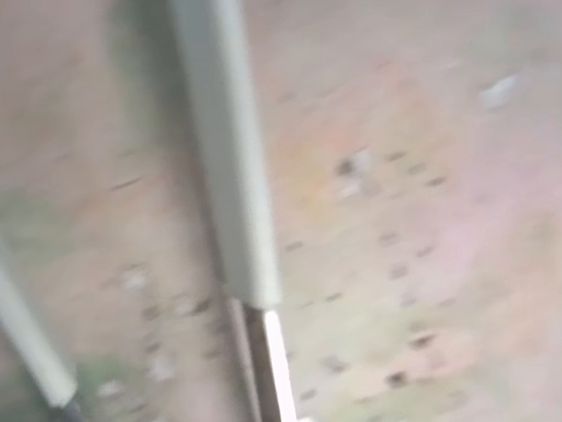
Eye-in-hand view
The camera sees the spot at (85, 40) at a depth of 79 millimeters.
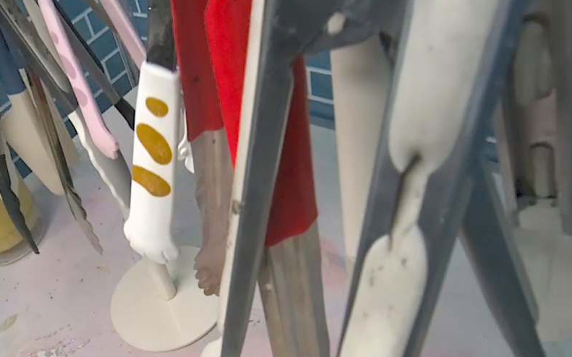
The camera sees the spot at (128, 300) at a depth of 528 millimeters.
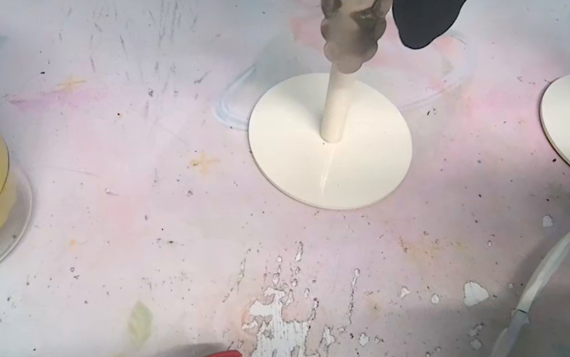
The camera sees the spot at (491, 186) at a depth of 387 millimeters.
